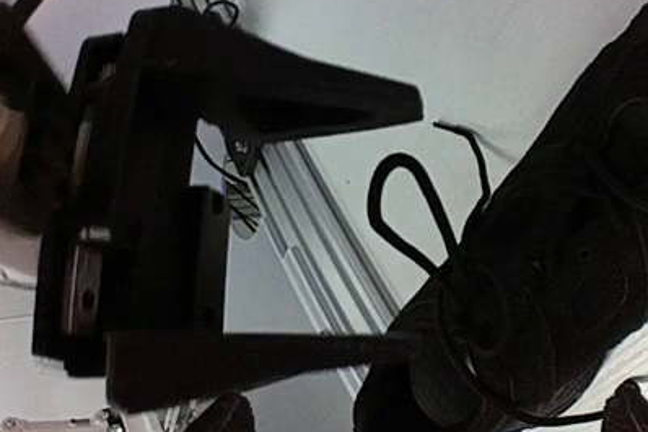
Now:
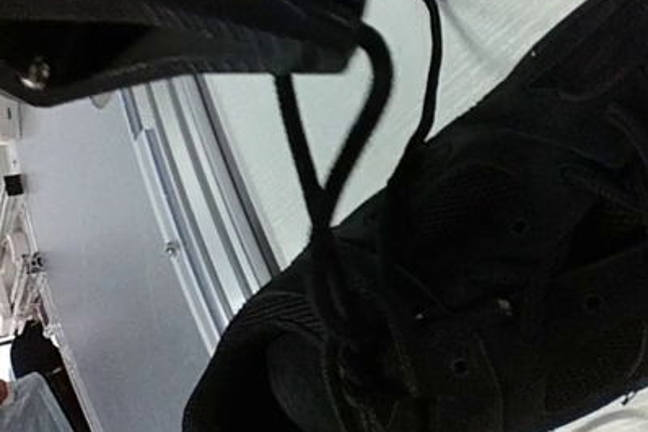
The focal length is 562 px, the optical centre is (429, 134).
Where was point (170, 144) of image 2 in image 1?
[312, 253]
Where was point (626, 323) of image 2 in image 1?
[608, 262]
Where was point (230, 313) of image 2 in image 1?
hidden
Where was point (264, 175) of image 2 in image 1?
[392, 261]
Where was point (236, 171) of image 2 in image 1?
[370, 264]
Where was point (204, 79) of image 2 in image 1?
[333, 199]
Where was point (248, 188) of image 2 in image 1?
[380, 274]
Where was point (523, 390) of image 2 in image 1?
[558, 316]
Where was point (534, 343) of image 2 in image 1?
[557, 282]
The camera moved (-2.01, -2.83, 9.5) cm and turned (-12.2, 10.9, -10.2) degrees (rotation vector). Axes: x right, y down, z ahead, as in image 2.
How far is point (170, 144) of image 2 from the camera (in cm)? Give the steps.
Same point in image 1: (312, 253)
Lens distortion: too large to triangulate
Depth: about 34.1 cm
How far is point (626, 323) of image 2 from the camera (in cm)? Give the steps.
Same point in image 1: (608, 262)
Lens distortion: too large to triangulate
Depth: about 10.7 cm
